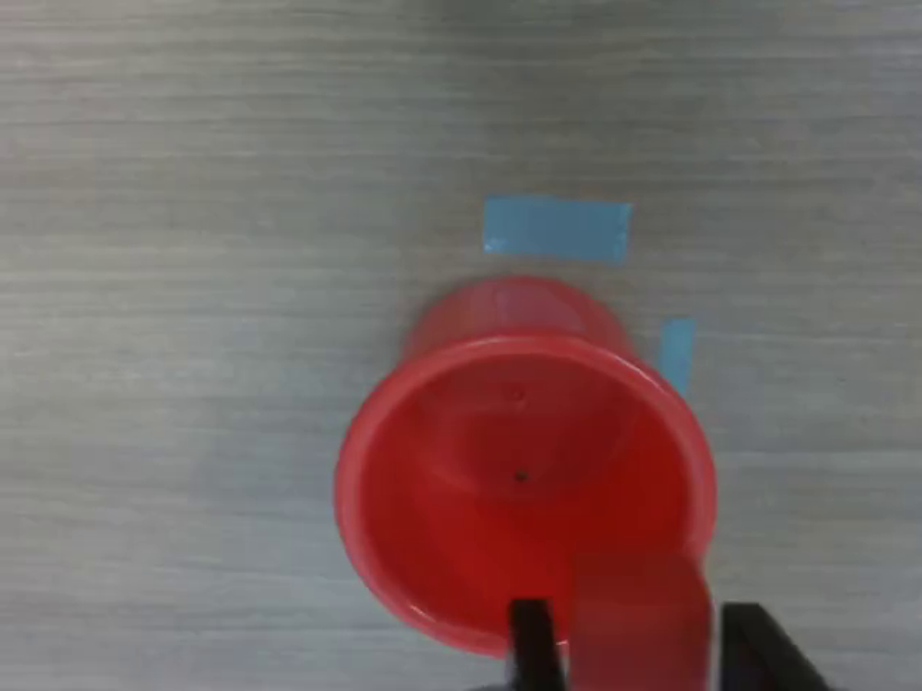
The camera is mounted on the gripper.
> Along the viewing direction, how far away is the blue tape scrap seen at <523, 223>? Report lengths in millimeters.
267 millimeters.
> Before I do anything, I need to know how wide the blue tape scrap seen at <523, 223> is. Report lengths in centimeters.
1.7 centimeters.
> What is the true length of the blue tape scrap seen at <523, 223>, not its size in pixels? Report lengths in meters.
0.043 meters.
